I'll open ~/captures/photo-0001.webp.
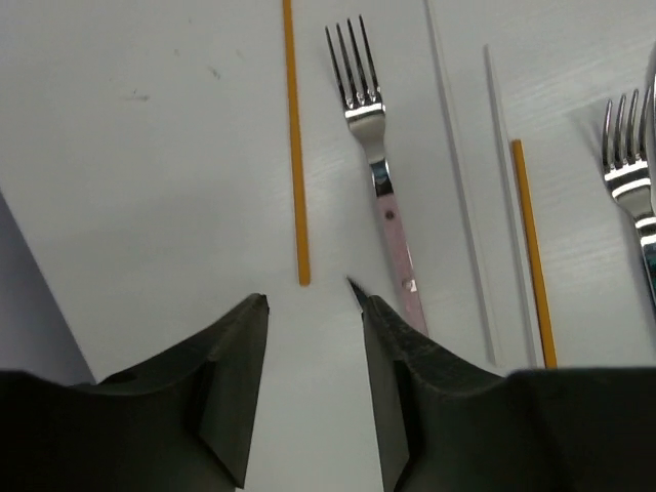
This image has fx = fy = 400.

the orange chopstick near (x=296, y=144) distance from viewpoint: 252 millimetres.
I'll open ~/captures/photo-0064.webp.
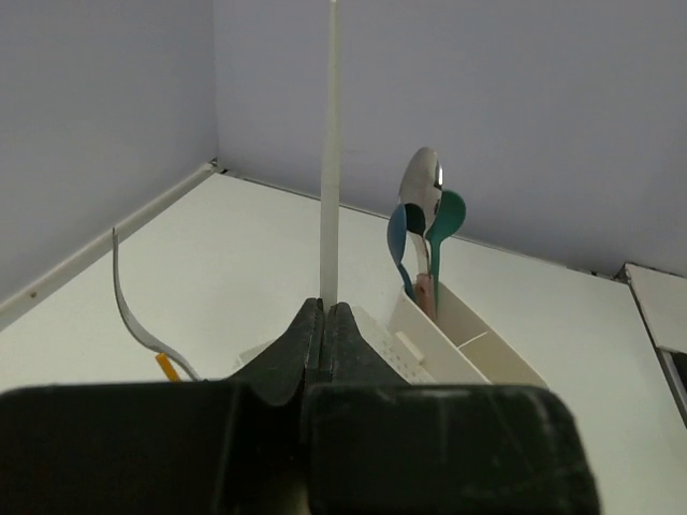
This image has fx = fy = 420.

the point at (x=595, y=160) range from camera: 615 millimetres.
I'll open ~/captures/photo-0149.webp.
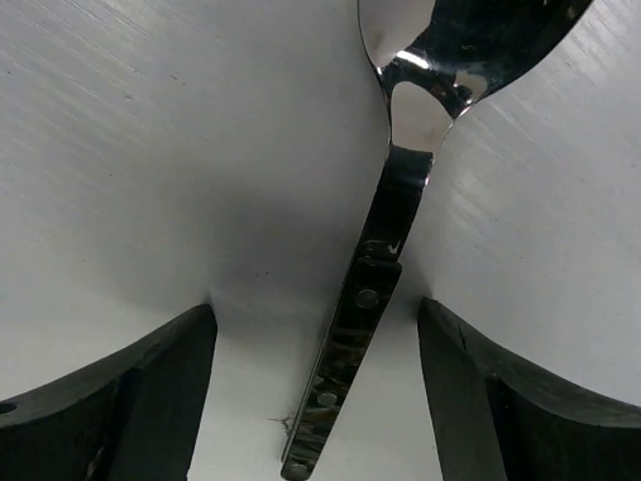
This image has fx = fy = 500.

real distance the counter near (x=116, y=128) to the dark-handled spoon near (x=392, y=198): 65 millimetres.
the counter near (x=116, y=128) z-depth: 114 millimetres.
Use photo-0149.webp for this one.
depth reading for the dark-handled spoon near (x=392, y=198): 116 millimetres.
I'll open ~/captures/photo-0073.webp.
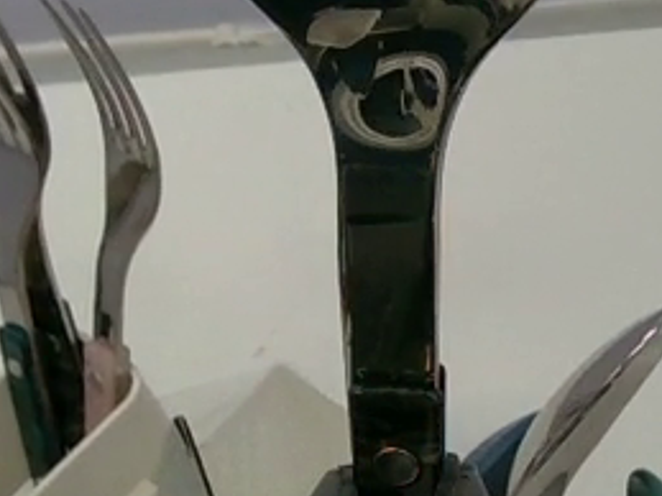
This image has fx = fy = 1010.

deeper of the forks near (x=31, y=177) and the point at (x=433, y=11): The forks near (x=31, y=177).
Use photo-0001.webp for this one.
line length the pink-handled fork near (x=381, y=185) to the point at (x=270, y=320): 122 millimetres.
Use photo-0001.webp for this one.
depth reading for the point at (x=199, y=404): 69 millimetres.
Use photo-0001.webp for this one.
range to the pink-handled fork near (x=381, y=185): 249 millimetres.
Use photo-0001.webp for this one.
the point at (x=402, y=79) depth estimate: 236 millimetres.
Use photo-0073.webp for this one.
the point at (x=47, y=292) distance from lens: 305 millimetres.
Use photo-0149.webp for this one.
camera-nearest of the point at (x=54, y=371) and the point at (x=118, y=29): The point at (x=118, y=29).
